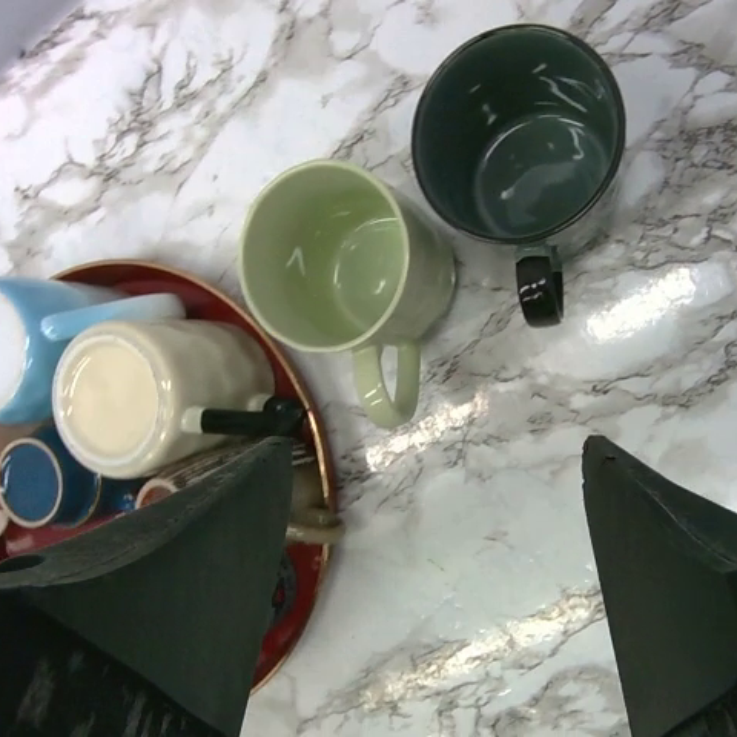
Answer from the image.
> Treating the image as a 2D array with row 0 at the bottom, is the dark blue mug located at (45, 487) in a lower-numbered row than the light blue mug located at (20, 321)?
yes
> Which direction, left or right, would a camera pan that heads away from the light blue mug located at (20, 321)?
right
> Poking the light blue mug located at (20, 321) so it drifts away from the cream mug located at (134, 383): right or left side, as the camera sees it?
right
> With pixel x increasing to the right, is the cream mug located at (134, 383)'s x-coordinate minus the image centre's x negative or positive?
negative
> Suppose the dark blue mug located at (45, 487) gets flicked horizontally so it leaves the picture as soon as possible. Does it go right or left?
left
